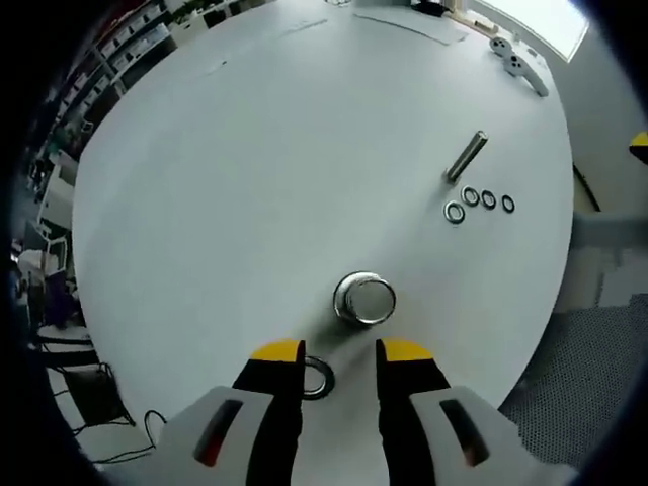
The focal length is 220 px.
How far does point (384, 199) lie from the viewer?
0.158m

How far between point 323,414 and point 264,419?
0.349 feet

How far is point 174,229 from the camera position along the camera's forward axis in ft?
0.525

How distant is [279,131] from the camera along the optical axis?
0.178 m

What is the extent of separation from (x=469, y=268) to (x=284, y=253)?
0.141m

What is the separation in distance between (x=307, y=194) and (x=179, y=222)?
126 mm

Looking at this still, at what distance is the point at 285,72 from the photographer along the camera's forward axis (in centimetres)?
20.7

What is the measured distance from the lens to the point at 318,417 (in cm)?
12.2

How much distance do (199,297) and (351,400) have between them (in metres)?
0.141

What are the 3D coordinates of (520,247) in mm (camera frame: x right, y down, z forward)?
(171, 1, 144)

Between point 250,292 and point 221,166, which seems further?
point 221,166

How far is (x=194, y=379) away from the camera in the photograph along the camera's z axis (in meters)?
0.128

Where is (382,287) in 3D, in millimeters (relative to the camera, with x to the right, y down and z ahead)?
(25, 22, 115)

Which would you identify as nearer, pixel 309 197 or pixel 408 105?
pixel 309 197

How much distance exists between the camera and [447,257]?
5.74 inches

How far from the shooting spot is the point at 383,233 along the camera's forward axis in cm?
15.2

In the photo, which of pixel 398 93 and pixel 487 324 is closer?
pixel 487 324

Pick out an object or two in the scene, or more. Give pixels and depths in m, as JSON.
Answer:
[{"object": "shiny threaded stud", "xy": [365, 299], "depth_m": 0.113}, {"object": "white table", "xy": [253, 182], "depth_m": 0.166}]
